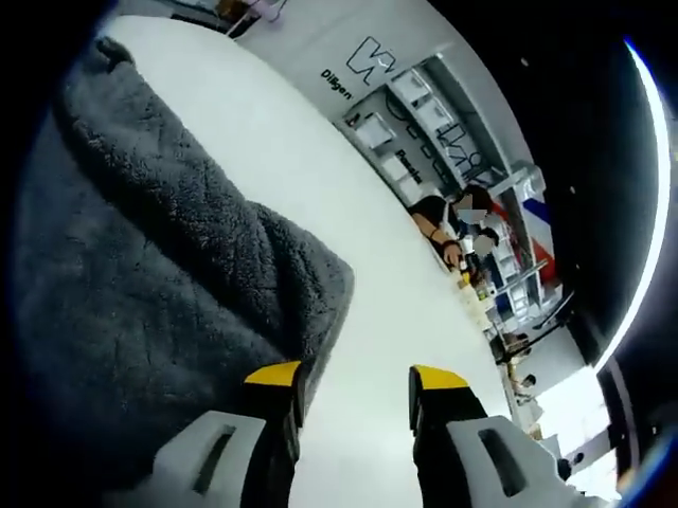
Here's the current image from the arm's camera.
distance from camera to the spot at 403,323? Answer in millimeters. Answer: It's about 290 millimeters away.
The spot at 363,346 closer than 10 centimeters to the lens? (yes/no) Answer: No
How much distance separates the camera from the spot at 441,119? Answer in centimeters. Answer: The spot at 441,119 sits about 155.0 centimeters away.
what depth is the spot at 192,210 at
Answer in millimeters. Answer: Estimated at 87 millimeters.
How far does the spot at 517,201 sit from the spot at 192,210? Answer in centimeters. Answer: Roughly 279.9 centimeters in a straight line.
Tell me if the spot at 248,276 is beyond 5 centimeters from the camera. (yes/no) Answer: Yes
